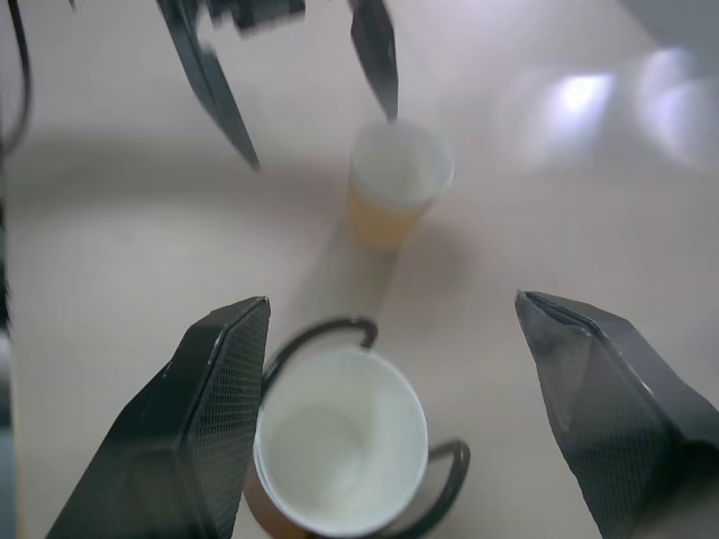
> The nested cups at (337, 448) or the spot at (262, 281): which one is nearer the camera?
The nested cups at (337, 448).
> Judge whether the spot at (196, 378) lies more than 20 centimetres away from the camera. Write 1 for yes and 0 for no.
0
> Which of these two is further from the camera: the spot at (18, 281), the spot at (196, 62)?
The spot at (18, 281).
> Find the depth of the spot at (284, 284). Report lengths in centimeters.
33.9 centimetres.
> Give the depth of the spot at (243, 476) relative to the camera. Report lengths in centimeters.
7.9 centimetres.
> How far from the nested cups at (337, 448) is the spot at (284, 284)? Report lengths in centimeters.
12.5 centimetres.
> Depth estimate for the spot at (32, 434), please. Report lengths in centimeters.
26.6 centimetres.
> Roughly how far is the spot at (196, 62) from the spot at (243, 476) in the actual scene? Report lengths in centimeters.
16.3 centimetres.
